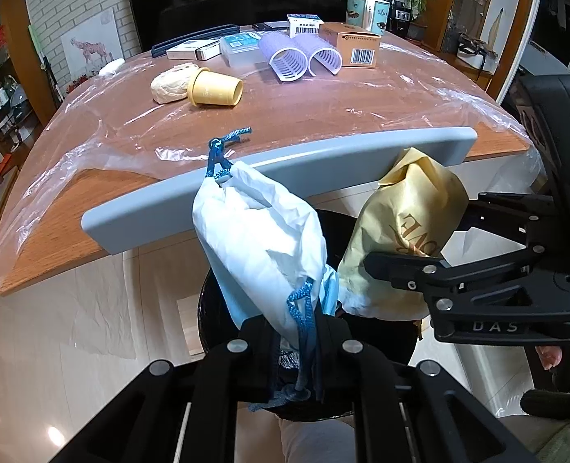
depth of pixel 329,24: 22.1 centimetres.
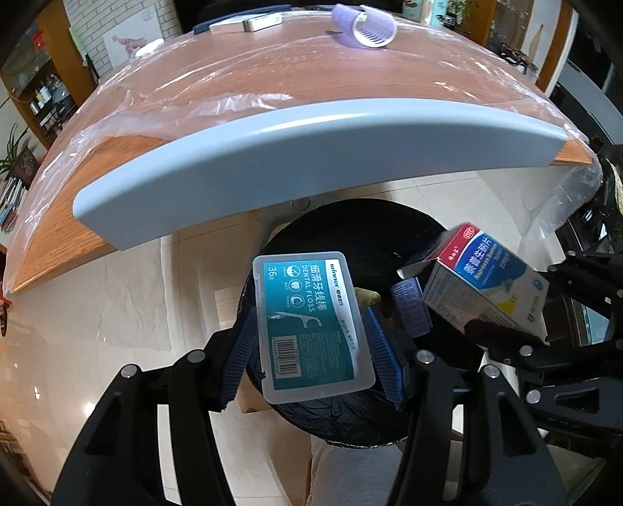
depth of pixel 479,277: 11.0 centimetres.
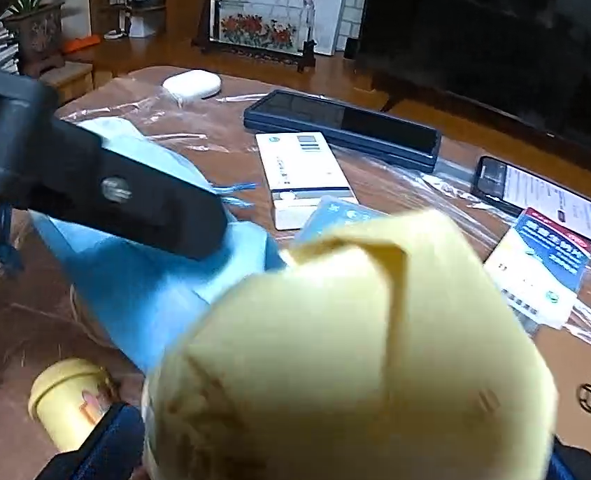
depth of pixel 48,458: 14.8 centimetres.
